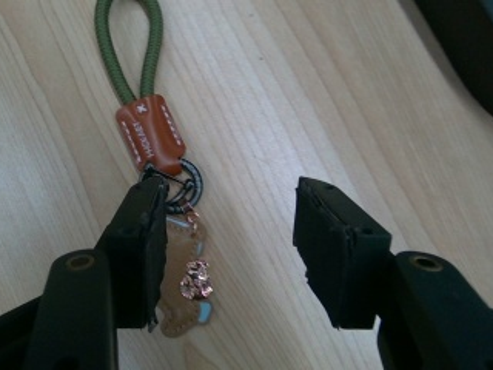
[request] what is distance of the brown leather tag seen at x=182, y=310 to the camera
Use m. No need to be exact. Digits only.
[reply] 0.16
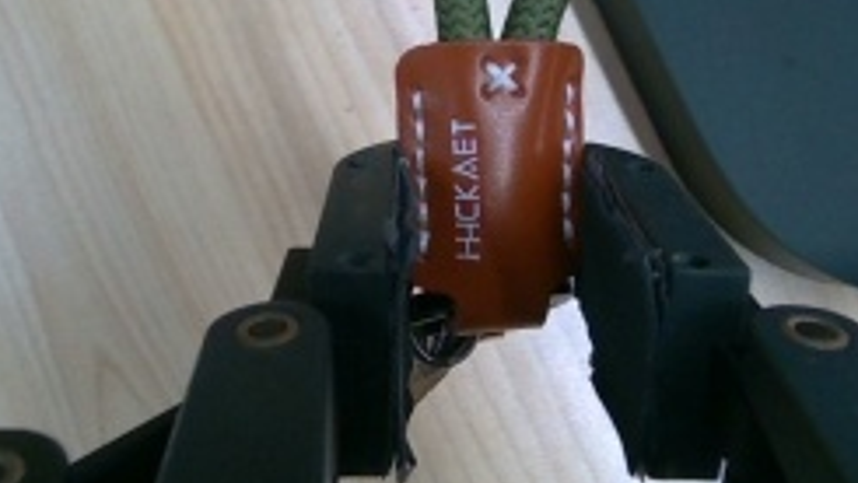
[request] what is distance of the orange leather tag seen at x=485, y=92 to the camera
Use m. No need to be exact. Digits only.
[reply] 0.09
